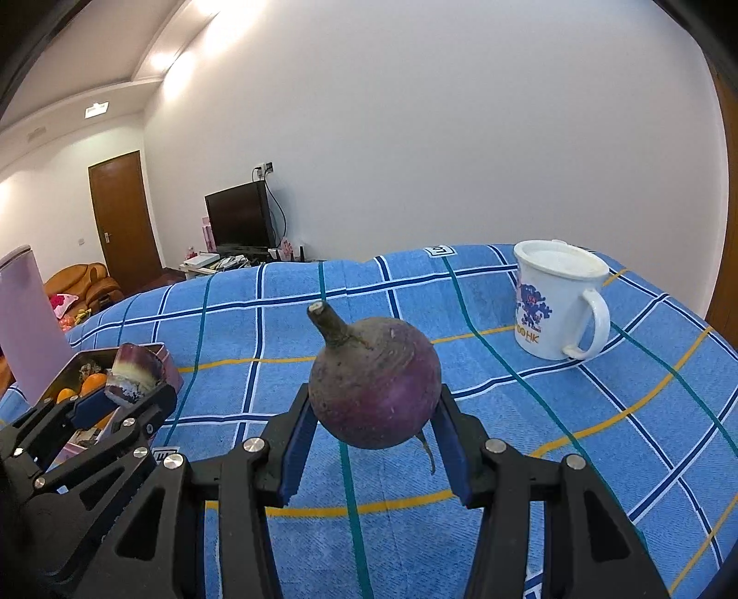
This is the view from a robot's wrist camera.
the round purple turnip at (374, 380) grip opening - 1.8 inches
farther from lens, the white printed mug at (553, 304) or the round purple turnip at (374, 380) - the white printed mug
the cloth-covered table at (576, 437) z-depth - 5.9 inches
